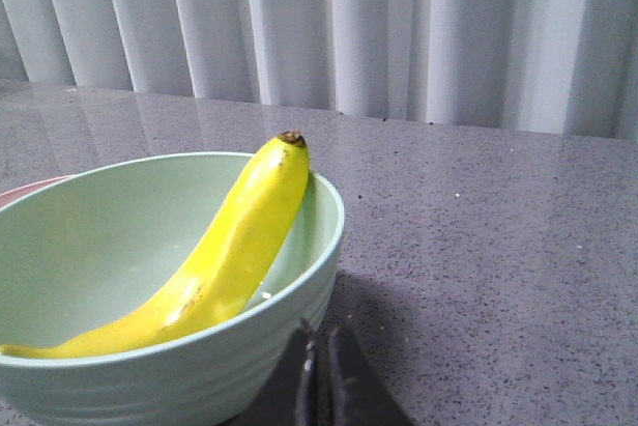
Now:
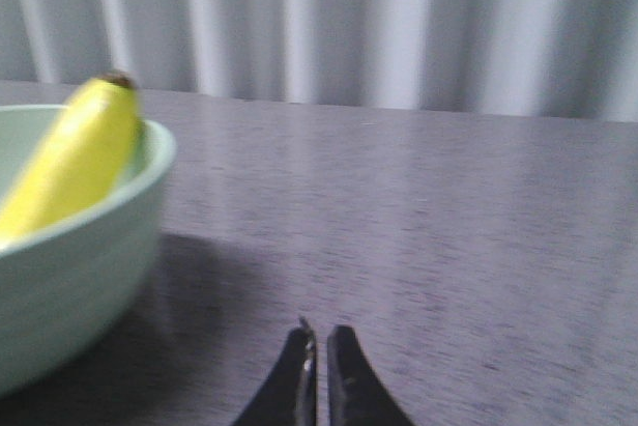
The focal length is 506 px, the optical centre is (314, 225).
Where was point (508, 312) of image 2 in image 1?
out of view
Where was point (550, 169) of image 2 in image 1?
out of view
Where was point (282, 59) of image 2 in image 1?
[420, 79]
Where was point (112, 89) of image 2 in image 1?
[290, 149]
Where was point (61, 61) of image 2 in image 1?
[212, 80]
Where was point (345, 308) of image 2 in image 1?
[502, 368]
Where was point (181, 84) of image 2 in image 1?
[319, 102]
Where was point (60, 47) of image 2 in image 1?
[212, 67]
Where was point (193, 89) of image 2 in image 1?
[329, 107]
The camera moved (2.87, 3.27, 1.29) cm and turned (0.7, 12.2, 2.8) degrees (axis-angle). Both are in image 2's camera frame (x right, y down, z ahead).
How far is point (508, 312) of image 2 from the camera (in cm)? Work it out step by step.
Match in image 1: out of view, so can't triangulate
Depth by eye ~ 28.0 cm
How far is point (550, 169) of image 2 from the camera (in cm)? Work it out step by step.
Match in image 1: out of view, so can't triangulate
Depth by eye ~ 45.9 cm
